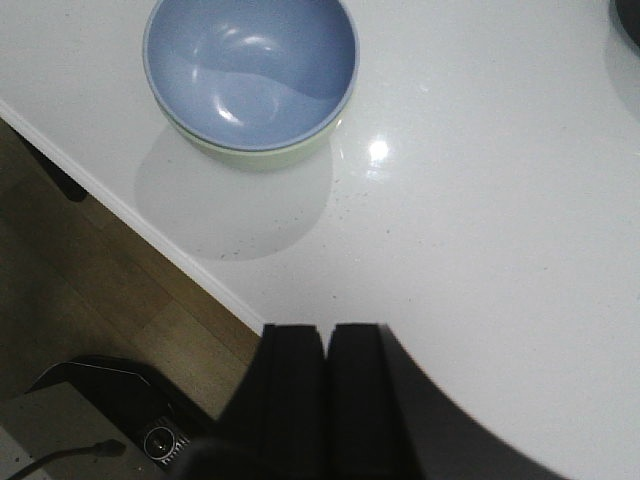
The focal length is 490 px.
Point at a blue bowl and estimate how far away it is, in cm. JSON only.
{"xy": [252, 75], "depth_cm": 36.8}
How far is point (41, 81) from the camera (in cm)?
38.3
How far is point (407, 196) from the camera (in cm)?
35.9
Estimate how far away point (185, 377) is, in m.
1.134
